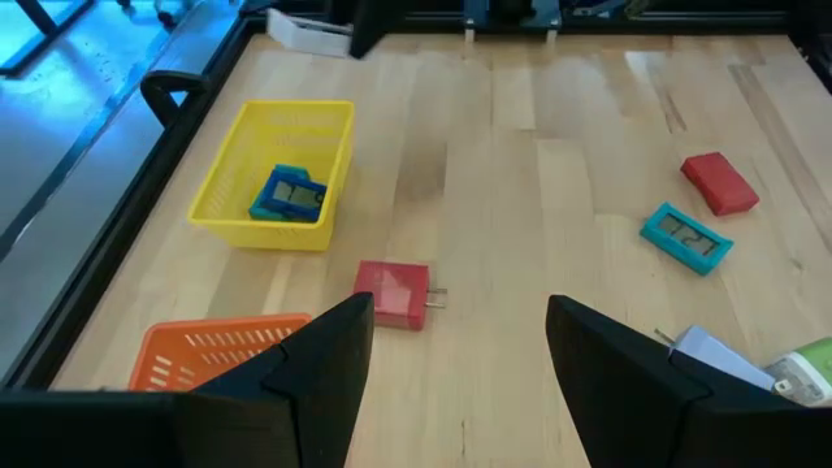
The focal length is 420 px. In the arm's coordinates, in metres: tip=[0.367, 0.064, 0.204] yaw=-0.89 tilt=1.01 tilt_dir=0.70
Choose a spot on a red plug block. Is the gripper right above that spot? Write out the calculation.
Red plug block: at (726, 190)
Where the gripper would land: (450, 463)
Gap right in the image ≈ 0.257 m
Gap up in the image ≈ 0.210 m
Image right, in the arm's axes = (cos(yaw), sin(yaw)) = (cos(-0.89), sin(-0.89)) = (0.629, -0.777)
Image up, in the arm's axes = (-sin(yaw), cos(yaw)) = (0.777, 0.629)
Move = gap right · image right + gap up · image up = 0.257 · (0.629, -0.777) + 0.210 · (0.777, 0.629) = (0.325, -0.068) m
New position = tip + move = (0.367, 0.064) + (0.325, -0.068) = (0.692, -0.004) m
Distance to move = √(0.325² + (-0.068)²) = 0.332 m
Lined up (within 0.02 m)? 0.332 ≥ 0.02, so no
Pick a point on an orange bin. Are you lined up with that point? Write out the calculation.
Orange bin: at (195, 349)
Where the gripper would land: (450, 463)
Gap right in the image ≈ -0.176 m
Gap up in the image ≈ 0.068 m
Image right, in the arm's axes = (cos(yaw), sin(yaw)) = (cos(-0.89), sin(-0.89)) = (0.629, -0.777)
Image up, in the arm's axes = (-sin(yaw), cos(yaw)) = (0.777, 0.629)
Move = gap right · image right + gap up · image up = -0.176 · (0.629, -0.777) + 0.068 · (0.777, 0.629) = (-0.058, 0.180) m
New position = tip + move = (0.367, 0.064) + (-0.058, 0.180) = (0.309, 0.244) m
Distance to move = √((-0.058)² + 0.180²) = 0.189 m
Lined up (within 0.02 m)? 0.189 ≥ 0.02, so no
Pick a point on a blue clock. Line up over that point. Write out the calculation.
Blue clock: at (674, 232)
Where the gripper would land: (450, 463)
Gap right in the image ≈ 0.199 m
Gap up in the image ≈ 0.169 m
Image right, in the arm's axes = (cos(yaw), sin(yaw)) = (cos(-0.89), sin(-0.89)) = (0.629, -0.777)
Image up, in the arm's axes = (-sin(yaw), cos(yaw)) = (0.777, 0.629)
Move = gap right · image right + gap up · image up = 0.199 · (0.629, -0.777) + 0.169 · (0.777, 0.629) = (0.256, -0.048) m
New position = tip + move = (0.367, 0.064) + (0.256, -0.048) = (0.623, 0.016) m
Distance to move = √(0.256² + (-0.048)²) = 0.260 m
Already lined up (within 0.02 m)? 0.260 ≥ 0.02, so no
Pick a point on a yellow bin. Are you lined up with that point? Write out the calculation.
Yellow bin: at (287, 131)
Where the gripper would land: (450, 463)
Gap right in the image ≈ -0.153 m
Gap up in the image ≈ 0.303 m
Image right, in the arm's axes = (cos(yaw), sin(yaw)) = (cos(-0.89), sin(-0.89)) = (0.629, -0.777)
Image up, in the arm's axes = (-sin(yaw), cos(yaw)) = (0.777, 0.629)
Move = gap right · image right + gap up · image up = -0.153 · (0.629, -0.777) + 0.303 · (0.777, 0.629) = (0.139, 0.309) m
New position = tip + move = (0.367, 0.064) + (0.139, 0.309) = (0.506, 0.373) m
Distance to move = √(0.139² + 0.309²) = 0.339 m
Lined up (within 0.02 m)? 0.339 ≥ 0.02, so no
